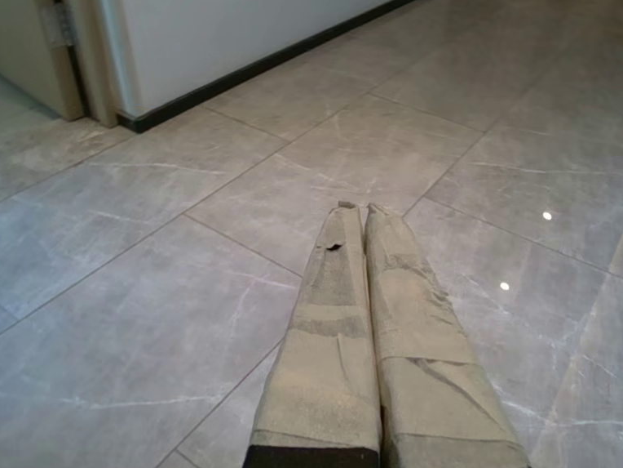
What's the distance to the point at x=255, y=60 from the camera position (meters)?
1.8m.
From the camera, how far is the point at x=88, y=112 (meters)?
1.6m.
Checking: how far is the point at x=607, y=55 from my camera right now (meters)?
2.1m.
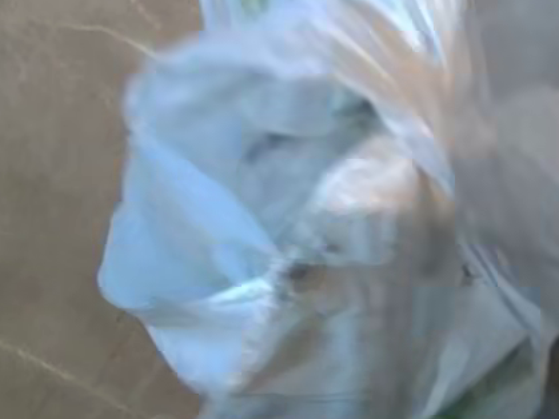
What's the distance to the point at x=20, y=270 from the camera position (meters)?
0.5m.
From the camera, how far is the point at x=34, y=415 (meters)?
0.5m.
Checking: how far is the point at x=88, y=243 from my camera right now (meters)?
0.5m.
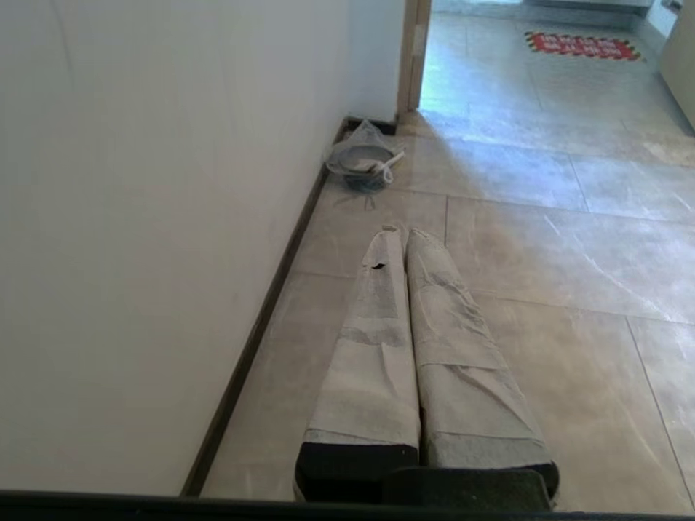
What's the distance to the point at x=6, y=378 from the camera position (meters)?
0.4m.
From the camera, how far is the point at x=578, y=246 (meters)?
1.2m.
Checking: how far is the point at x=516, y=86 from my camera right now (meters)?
2.1m.
